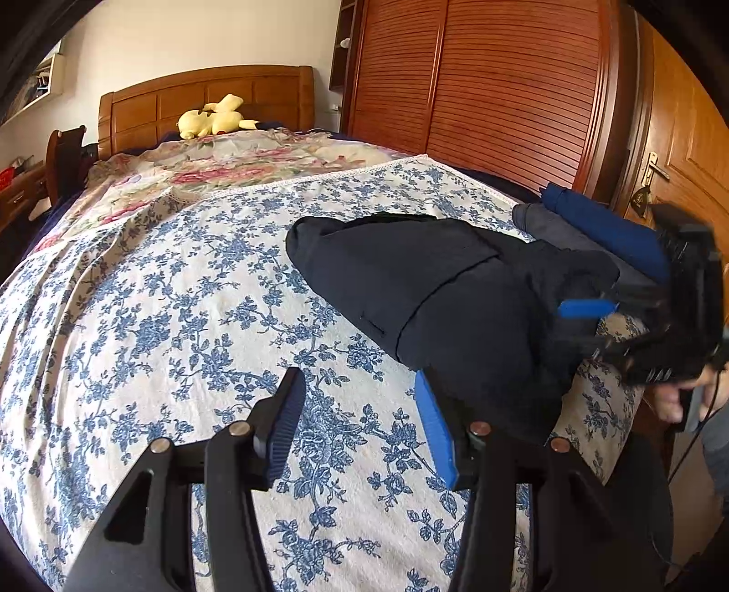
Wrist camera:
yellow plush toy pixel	(x=214, y=119)
